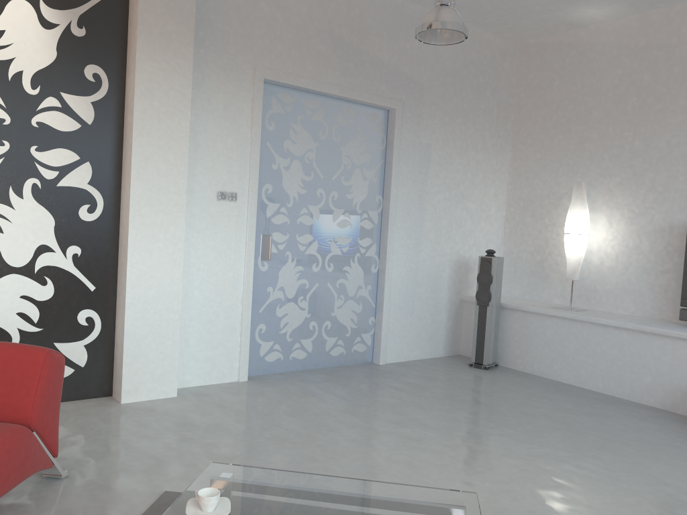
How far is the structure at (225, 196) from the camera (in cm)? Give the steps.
Edges: (216, 195), (237, 196)
True size ≈ 15.9 cm
Size in pixels = √((237 - 216)² + (196 - 195)²) = 21 px
Focal length ≈ 590 px
Distance = focal length · true size / size in pixels = 590 · 15.9 / 21 = 446.7 cm
